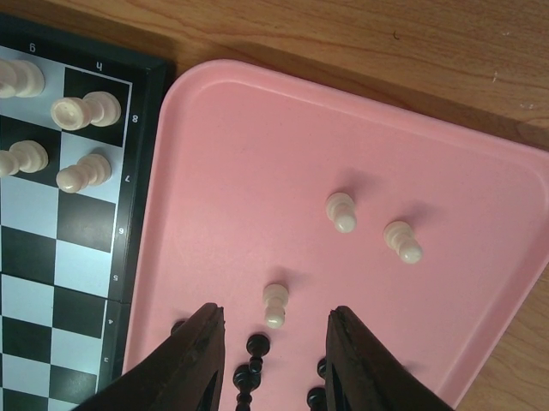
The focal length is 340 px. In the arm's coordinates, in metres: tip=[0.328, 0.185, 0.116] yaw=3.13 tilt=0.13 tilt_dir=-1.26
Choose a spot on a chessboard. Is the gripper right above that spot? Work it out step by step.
Chessboard: at (69, 244)
Where the gripper would land: (287, 207)
Error right in the picture ≈ -0.124 m
Error up in the picture ≈ -0.020 m
Picture right, in the arm's axes = (cos(yaw), sin(yaw)) = (cos(3.13), sin(3.13)) = (-1.000, 0.012)
Picture up, in the arm's axes = (-sin(yaw), cos(yaw)) = (-0.012, -1.000)
Move = error right × picture right + error up × picture up = -0.124 × (-1.000, 0.012) + (-0.020) × (-0.012, -1.000) = (0.124, 0.019) m
New position = tip + move = (0.328, 0.185) + (0.124, 0.019) = (0.452, 0.204) m
Distance to move = √(0.124² + 0.019²) = 0.125 m
Lined up (within 0.02 m)? 0.125 ≥ 0.02, so no
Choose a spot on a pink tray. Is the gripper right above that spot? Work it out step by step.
Pink tray: at (258, 143)
Where the gripper would land: (287, 207)
Error right in the picture ≈ -0.015 m
Error up in the picture ≈ 0.037 m
Picture right, in the arm's axes = (cos(yaw), sin(yaw)) = (cos(3.13), sin(3.13)) = (-1.000, 0.012)
Picture up, in the arm's axes = (-sin(yaw), cos(yaw)) = (-0.012, -1.000)
Move = error right × picture right + error up × picture up = -0.015 × (-1.000, 0.012) + 0.037 × (-0.012, -1.000) = (0.015, -0.037) m
New position = tip + move = (0.328, 0.185) + (0.015, -0.037) = (0.343, 0.148) m
Distance to move = √(0.015² + (-0.037)²) = 0.040 m
Lined up (within 0.02 m)? 0.040 ≥ 0.02, so no
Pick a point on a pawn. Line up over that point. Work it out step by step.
Pawn: at (92, 169)
Where the gripper would land: (287, 207)
Error right in the picture ≈ -0.094 m
Error up in the picture ≈ 0.027 m
Picture right, in the arm's axes = (cos(yaw), sin(yaw)) = (cos(3.13), sin(3.13)) = (-1.000, 0.012)
Picture up, in the arm's axes = (-sin(yaw), cos(yaw)) = (-0.012, -1.000)
Move = error right × picture right + error up × picture up = -0.094 × (-1.000, 0.012) + 0.027 × (-0.012, -1.000) = (0.094, -0.028) m
New position = tip + move = (0.328, 0.185) + (0.094, -0.028) = (0.422, 0.157) m
Distance to move = √(0.094² + (-0.028)²) = 0.098 m
Lined up before the move (within 0.02 m)? 0.098 ≥ 0.02, so no
